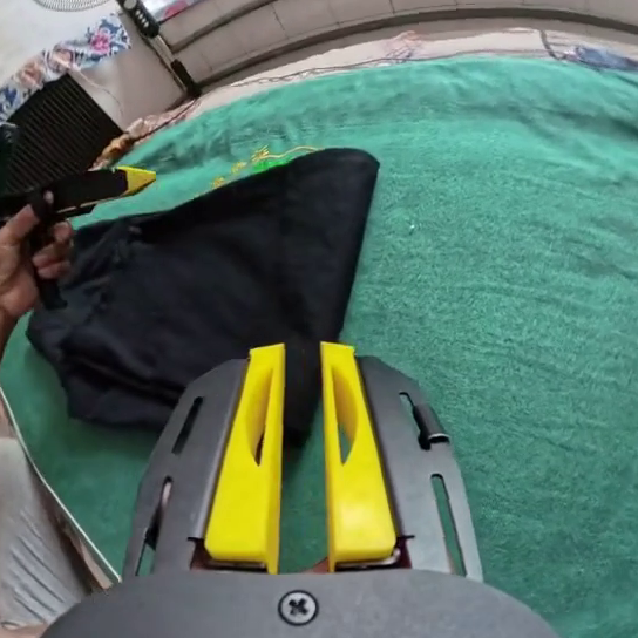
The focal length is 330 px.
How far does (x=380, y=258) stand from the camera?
29.7 cm

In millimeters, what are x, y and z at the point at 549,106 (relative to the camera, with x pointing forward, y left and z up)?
(319, -293, 281)

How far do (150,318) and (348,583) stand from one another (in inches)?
16.12

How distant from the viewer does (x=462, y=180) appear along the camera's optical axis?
306 millimetres

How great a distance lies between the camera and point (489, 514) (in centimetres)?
16.5

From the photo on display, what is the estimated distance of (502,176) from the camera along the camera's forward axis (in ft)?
0.95

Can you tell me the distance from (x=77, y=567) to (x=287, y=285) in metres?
0.57

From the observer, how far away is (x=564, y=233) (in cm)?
23.7

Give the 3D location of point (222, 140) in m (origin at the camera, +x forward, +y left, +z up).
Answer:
(0.599, 0.189, 0.360)

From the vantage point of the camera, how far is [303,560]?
0.19 metres

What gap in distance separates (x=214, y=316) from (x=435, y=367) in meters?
0.23

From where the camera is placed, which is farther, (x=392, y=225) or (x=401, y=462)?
(x=392, y=225)

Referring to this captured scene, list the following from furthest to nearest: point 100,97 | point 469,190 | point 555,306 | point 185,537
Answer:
point 100,97, point 469,190, point 555,306, point 185,537

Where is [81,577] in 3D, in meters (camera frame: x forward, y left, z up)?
(0.351, 0.399, -0.416)

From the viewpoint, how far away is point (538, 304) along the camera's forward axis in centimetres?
21.9

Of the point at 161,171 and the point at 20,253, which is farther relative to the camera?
the point at 161,171

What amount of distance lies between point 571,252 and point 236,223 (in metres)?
0.36

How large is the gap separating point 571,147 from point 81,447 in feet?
2.29

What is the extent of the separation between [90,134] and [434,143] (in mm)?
1510

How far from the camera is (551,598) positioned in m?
0.12

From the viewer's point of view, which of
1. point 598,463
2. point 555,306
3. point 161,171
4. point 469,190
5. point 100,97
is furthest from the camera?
point 100,97

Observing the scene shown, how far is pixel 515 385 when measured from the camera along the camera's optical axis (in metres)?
0.20

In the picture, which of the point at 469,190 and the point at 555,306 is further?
the point at 469,190
